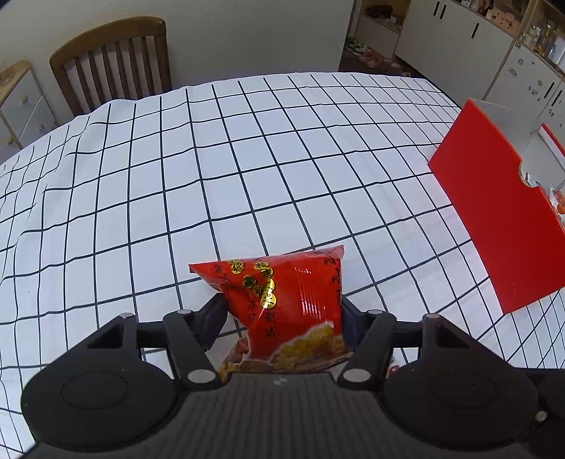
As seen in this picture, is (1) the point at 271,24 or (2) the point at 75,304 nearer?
(2) the point at 75,304

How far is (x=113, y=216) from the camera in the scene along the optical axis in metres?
0.216

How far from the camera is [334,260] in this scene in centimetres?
14.0

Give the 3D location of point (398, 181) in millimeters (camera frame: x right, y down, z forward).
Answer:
(132, -59, 267)

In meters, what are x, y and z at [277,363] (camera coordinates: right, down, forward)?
(-0.001, 0.063, 0.119)

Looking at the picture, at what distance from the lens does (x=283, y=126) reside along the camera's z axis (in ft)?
0.953

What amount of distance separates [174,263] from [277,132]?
18.2cm

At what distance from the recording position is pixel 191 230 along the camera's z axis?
0.217 m

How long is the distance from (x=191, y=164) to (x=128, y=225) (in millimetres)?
88

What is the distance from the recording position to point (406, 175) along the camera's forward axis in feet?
0.895

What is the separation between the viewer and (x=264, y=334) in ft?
0.383

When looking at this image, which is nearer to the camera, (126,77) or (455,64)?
(126,77)

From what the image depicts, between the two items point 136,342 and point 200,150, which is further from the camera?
point 200,150

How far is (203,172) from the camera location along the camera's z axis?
0.248 m

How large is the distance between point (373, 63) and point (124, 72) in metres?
2.198

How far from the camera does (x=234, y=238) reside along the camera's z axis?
0.217 meters

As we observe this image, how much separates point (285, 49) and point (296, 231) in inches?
40.86

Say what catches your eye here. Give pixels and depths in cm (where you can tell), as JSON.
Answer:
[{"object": "red box", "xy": [494, 219], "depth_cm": 20.3}, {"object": "wooden chair", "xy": [111, 33]}, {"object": "red snack bag", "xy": [289, 303], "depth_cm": 12.0}, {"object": "white checked cloth", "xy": [283, 159], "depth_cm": 26.4}]
